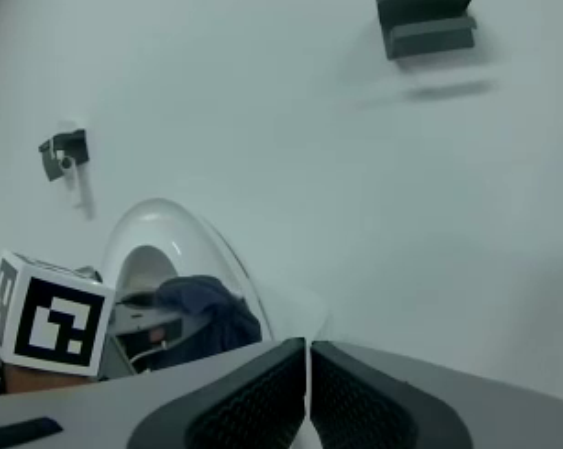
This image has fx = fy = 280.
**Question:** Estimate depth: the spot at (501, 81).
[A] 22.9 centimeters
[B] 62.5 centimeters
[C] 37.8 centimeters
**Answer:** C

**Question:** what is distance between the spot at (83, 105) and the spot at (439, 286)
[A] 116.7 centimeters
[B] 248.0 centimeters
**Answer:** A

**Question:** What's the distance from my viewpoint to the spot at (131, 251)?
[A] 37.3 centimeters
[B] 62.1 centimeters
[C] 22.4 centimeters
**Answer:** A

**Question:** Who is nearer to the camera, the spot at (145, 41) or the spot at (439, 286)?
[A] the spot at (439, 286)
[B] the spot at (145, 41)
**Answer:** A

